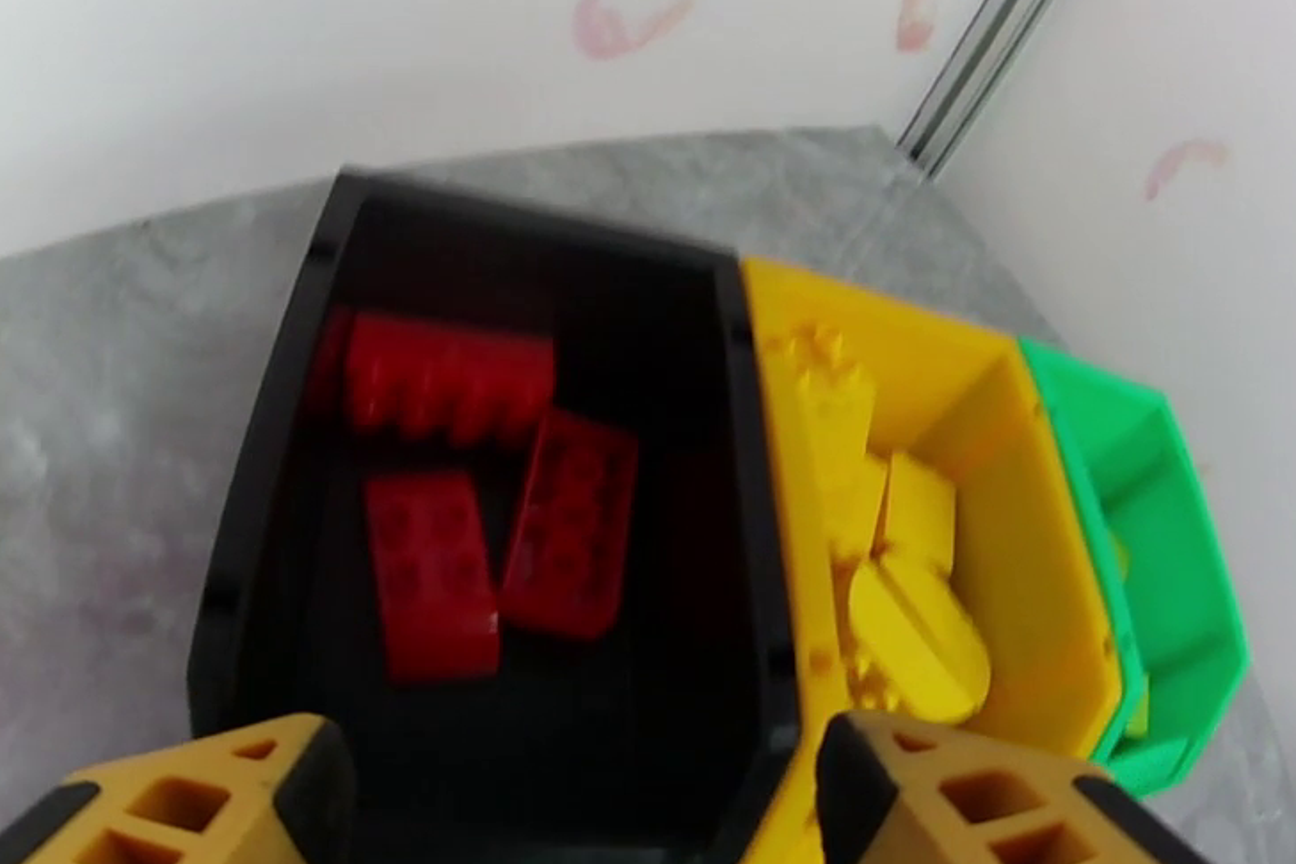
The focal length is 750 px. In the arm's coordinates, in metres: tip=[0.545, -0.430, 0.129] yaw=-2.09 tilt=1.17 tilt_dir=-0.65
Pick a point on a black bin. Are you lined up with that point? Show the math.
Black bin: pixel (255, 470)
Spot straight below the gripper: (476, 815)
Error right in the image ≈ -0.061 m
Error up in the image ≈ 0.054 m
Image right, in the arm's axes = (cos(yaw), sin(yaw)) = (cos(-2.09), sin(-2.09)) = (-0.496, -0.868)
Image up, in the arm's axes = (-sin(yaw), cos(yaw)) = (0.868, -0.496)
Move = error right · image right + error up · image up = -0.061 · (-0.496, -0.868) + 0.054 · (0.868, -0.496) = (0.077, 0.026) m
New position = tip + move = (0.545, -0.430) + (0.077, 0.026) = (0.622, -0.404) m
Distance to move = √(0.077² + 0.026²) = 0.081 m
Lined up (within 0.02 m)? 0.081 ≥ 0.02, so no
